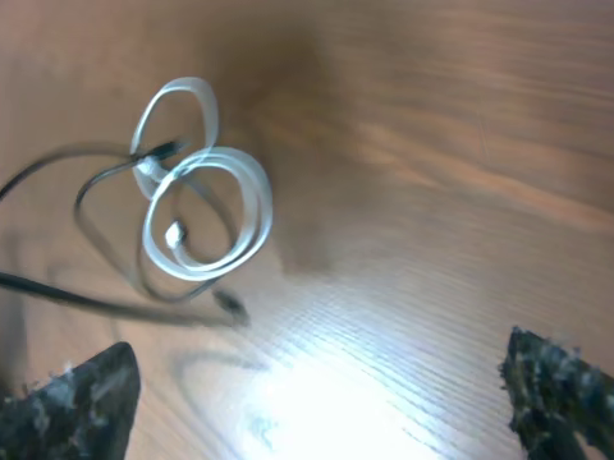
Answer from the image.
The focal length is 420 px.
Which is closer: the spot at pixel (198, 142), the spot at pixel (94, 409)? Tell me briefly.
The spot at pixel (94, 409).
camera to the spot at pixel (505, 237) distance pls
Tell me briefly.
It's 10.6 in away.
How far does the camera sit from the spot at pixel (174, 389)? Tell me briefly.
14.8 in.
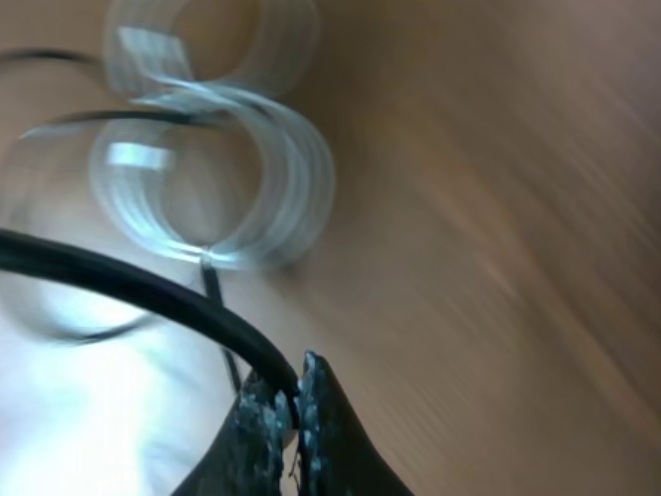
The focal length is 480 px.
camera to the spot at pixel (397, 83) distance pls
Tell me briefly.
It's 11.9 in away.
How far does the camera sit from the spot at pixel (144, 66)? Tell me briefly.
11.9 in.
